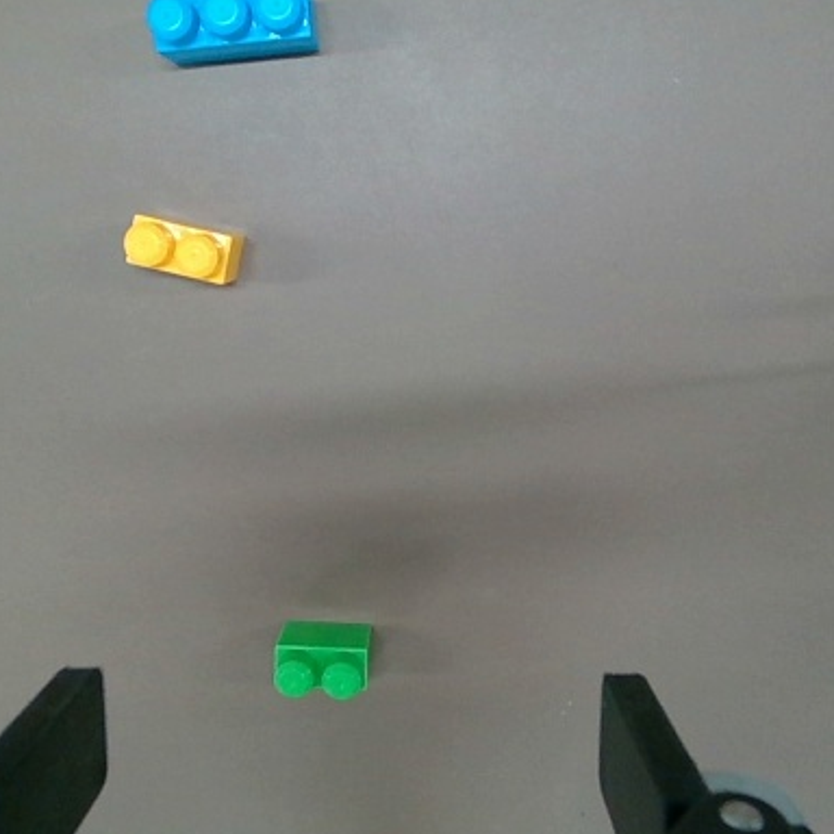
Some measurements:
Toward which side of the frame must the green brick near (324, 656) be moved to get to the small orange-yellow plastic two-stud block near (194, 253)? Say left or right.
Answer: Left.
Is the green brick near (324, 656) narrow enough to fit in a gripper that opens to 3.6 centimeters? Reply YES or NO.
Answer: NO.
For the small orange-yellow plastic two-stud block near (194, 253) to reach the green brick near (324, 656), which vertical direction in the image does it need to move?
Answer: Down.
